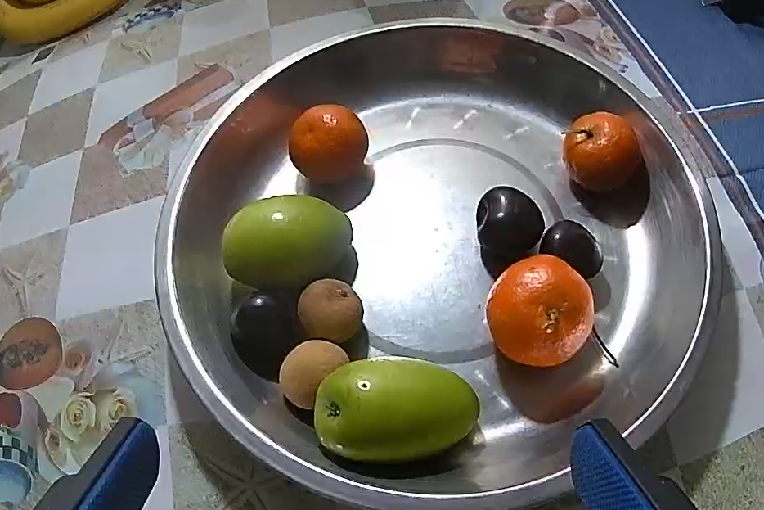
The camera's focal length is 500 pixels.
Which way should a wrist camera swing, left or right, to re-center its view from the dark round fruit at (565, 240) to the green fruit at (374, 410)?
left
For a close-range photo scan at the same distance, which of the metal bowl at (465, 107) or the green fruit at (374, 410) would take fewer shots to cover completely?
the green fruit
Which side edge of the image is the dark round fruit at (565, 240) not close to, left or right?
left
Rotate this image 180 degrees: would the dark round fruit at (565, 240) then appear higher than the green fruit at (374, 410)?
no
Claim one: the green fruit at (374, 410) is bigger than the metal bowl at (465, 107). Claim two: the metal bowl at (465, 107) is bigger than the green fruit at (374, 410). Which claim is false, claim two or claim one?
claim one
